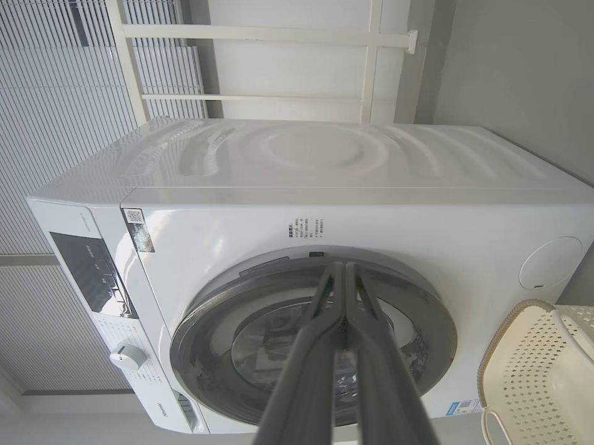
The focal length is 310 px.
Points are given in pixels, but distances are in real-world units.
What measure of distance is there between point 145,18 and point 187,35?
159mm

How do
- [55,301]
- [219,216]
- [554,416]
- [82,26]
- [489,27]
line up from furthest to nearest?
[55,301]
[82,26]
[489,27]
[554,416]
[219,216]

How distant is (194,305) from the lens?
1.434 feet

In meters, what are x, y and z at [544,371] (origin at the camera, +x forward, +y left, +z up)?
(0.505, -0.455, -0.277)

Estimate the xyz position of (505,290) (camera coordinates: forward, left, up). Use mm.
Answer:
(457, -336, -112)

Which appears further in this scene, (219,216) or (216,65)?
(216,65)

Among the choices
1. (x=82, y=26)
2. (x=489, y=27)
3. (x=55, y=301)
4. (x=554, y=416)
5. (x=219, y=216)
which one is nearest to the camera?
(x=219, y=216)

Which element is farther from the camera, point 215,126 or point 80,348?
point 80,348

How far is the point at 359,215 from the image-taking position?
15.15 inches

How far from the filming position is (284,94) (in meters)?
1.038

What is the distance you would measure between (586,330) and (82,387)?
2.394 m

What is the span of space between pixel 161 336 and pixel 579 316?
2.030ft

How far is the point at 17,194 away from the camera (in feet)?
4.089

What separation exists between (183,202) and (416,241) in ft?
1.006

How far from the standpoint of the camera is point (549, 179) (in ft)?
1.410

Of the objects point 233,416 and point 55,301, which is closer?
point 233,416

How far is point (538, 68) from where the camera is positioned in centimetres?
53.2

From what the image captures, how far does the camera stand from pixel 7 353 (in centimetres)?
171.6

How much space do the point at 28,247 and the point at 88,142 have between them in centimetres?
59.5

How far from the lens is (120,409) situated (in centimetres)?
185.5

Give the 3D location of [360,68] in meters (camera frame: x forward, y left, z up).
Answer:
(0.999, -0.209, 0.515)

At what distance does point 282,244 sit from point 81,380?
207.1 centimetres

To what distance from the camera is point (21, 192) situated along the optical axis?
1244 mm
